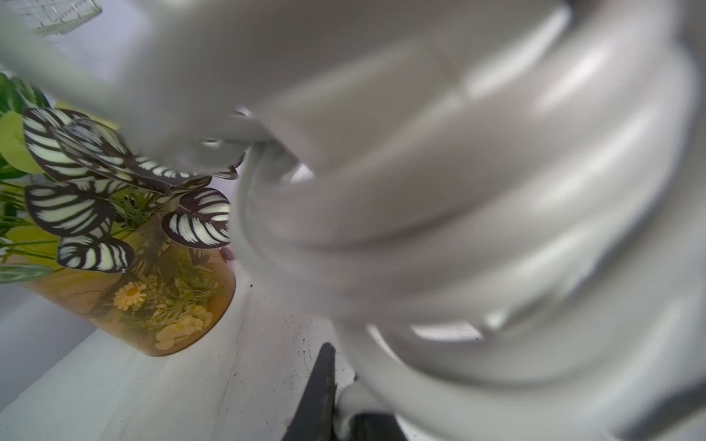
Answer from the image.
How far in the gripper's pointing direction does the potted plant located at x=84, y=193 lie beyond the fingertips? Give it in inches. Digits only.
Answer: 3.2
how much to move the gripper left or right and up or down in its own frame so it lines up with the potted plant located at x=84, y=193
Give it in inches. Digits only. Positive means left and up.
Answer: 6.5, 1.2
